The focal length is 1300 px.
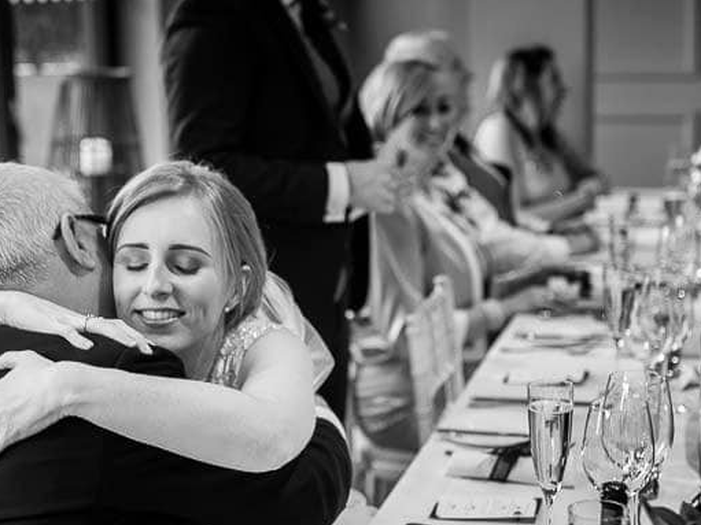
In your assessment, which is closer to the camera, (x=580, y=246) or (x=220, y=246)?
(x=220, y=246)

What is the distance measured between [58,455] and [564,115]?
5.43 metres

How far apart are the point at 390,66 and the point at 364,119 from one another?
17.7 inches

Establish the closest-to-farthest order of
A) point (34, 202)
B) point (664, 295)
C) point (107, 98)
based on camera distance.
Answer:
1. point (34, 202)
2. point (664, 295)
3. point (107, 98)

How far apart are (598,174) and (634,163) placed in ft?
9.21

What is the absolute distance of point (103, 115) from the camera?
4467 mm

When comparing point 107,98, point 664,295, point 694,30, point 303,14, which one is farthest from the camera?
point 694,30

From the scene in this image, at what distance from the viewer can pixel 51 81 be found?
4.72m

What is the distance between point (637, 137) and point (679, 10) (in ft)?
2.78

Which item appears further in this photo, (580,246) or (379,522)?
(580,246)

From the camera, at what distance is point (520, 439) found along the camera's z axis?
7.57 feet

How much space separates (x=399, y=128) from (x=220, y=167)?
100cm

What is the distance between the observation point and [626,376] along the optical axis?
5.87 ft

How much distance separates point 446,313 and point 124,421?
168 cm

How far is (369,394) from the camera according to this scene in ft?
10.6

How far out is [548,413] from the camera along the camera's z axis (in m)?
1.65

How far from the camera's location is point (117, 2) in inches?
210

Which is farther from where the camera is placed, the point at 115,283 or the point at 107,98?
the point at 107,98

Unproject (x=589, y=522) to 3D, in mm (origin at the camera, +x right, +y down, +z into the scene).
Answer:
(257, 280, 1399)

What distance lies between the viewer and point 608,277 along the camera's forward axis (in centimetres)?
263

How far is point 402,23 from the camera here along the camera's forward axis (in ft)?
26.6

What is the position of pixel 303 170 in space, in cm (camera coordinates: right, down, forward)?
(-10, -21, 291)

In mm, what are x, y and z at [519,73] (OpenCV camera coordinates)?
(701, -786, 5421)
